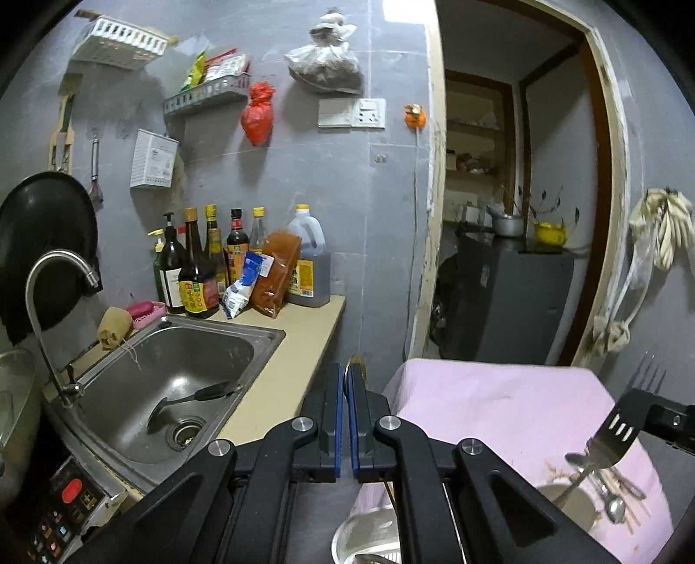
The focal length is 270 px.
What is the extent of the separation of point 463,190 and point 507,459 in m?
1.953

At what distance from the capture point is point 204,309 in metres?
0.582

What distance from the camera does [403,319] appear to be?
76.1 centimetres

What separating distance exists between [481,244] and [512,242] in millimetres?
216

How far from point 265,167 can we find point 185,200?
0.290 metres

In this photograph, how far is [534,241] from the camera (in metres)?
1.128

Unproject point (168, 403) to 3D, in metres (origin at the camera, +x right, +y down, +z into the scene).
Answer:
(-0.383, 0.221, 0.465)

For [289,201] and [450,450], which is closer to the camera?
[450,450]

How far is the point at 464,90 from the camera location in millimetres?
1390

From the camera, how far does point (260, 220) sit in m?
0.695

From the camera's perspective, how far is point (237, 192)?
0.685 m

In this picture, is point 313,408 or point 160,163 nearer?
point 313,408

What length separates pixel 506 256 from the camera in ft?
3.151

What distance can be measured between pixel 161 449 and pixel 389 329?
67.7 centimetres

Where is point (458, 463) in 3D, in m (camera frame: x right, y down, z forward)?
(0.032, 0.045, 0.060)

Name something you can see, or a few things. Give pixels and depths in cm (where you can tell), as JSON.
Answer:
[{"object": "gold spoon", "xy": [355, 361]}, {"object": "steel sink", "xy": [173, 378], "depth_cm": 54.8}, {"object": "black ladle", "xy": [199, 395], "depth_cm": 38.3}, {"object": "slotted steel fork", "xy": [608, 438]}]

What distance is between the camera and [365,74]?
508 mm

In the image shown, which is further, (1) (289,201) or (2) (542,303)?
(2) (542,303)
